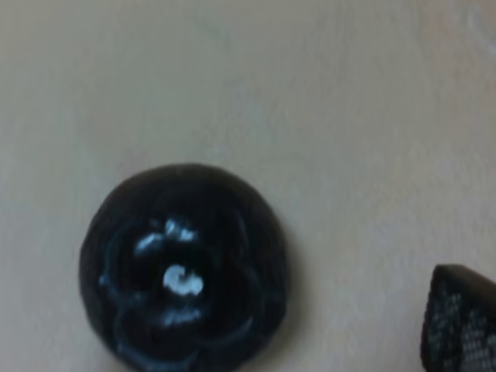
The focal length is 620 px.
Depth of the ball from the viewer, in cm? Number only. 15.2
